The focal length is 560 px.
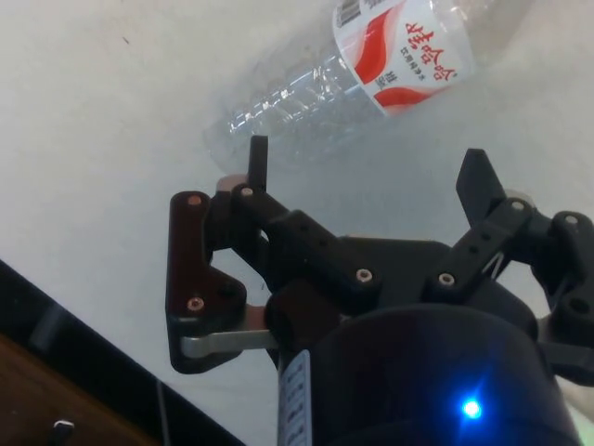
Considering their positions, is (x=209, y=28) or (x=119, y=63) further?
(x=119, y=63)

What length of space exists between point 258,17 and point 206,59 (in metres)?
0.046

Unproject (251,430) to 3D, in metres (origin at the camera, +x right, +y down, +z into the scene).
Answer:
(-0.062, 0.259, 0.744)

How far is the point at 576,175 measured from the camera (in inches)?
15.19

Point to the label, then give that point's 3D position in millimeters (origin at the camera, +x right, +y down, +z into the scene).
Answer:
[404,52], at (51, -88, 276)

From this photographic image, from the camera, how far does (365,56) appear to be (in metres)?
0.282

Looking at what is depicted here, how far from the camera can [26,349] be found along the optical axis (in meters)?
0.754

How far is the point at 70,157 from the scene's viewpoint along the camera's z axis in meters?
0.439

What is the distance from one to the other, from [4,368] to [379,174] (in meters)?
0.636

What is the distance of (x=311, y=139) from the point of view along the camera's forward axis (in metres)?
0.384

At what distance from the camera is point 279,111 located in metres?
0.321

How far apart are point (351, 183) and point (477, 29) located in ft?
0.543

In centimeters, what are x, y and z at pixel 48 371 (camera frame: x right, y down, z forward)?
(-34.2, 18.9, 78.0)

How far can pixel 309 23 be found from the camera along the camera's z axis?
13.23 inches

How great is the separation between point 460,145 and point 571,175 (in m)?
0.078

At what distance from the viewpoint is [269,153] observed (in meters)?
0.407

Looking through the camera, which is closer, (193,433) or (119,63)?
(119,63)

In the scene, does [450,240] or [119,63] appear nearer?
[119,63]
